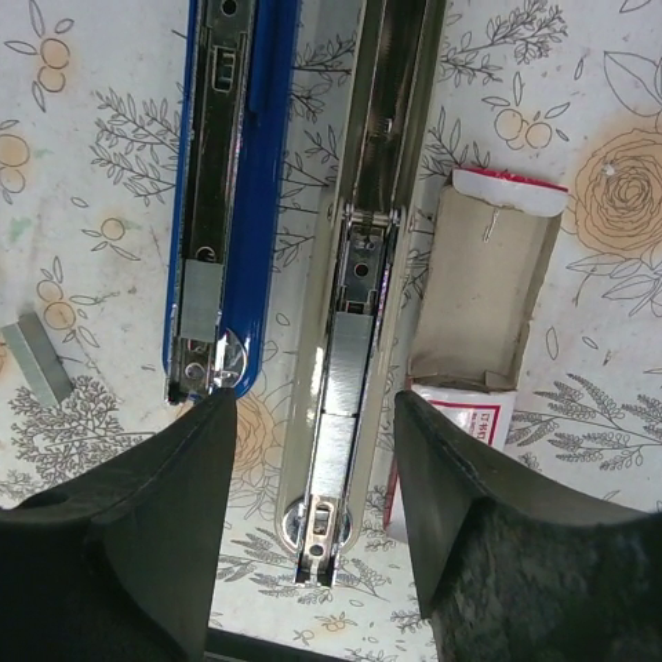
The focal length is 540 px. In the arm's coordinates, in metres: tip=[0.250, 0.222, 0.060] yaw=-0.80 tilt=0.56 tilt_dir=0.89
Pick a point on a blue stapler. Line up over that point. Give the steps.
Blue stapler: pixel (239, 48)
Spot straight below the gripper: (321, 366)
Offset right in the picture ≈ -0.023 m
Offset up in the picture ≈ 0.093 m
Picture right, in the arm's axes = (cos(yaw), sin(yaw)) = (cos(-0.80), sin(-0.80)) = (0.697, -0.717)
Picture up, in the arm's axes = (-sin(yaw), cos(yaw)) = (0.717, 0.697)
Move = offset right × picture right + offset up × picture up = -0.023 × (0.697, -0.717) + 0.093 × (0.717, 0.697) = (0.051, 0.081) m
Target = tip + move = (0.250, 0.222) + (0.051, 0.081) = (0.301, 0.303) m
Distance to move = √(0.051² + 0.081²) = 0.096 m
Lined up before the move (within 0.02 m)? 0.096 ≥ 0.02, so no
